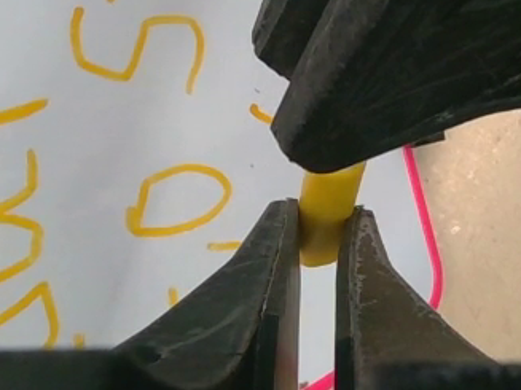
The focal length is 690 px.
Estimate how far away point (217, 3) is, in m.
0.29
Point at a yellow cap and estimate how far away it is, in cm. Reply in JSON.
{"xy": [329, 191], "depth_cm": 13.3}
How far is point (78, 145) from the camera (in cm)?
23.6
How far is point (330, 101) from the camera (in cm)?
8.7
